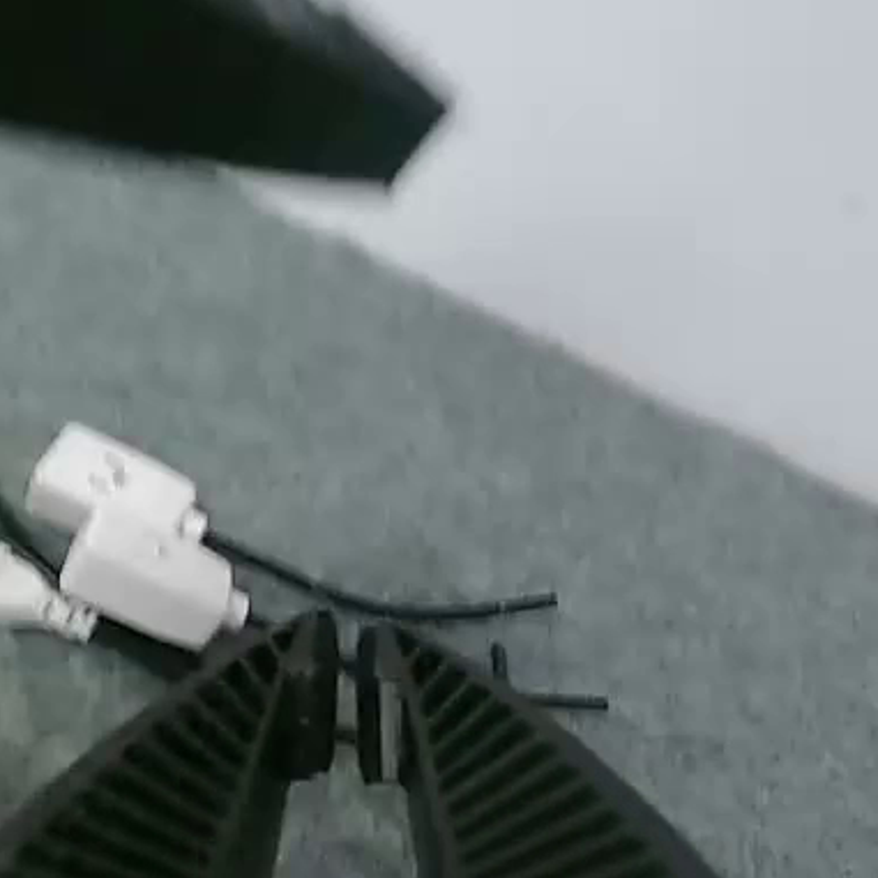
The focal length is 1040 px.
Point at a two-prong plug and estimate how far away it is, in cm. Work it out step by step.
Position in the image: (3, 591)
Edges: (4, 625), (18, 555)
Apparent size = √((18 - 4)² + (625 - 555)²) = 71 px
Physical size ≈ 2.2 cm
Distance from the camera = focal length × physical size / apparent size = 1040 × 2.2 / 71 = 32.2 cm
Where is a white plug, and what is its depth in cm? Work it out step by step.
Position in the image: (153, 579)
Edges: (76, 537), (239, 628)
Apparent size = √((239 - 76)² + (628 - 537)²) = 187 px
Physical size ≈ 5.7 cm
Distance from the camera = focal length × physical size / apparent size = 1040 × 5.7 / 187 = 31.7 cm
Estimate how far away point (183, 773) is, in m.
0.09
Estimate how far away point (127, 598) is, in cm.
30.8
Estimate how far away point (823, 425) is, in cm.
50.0
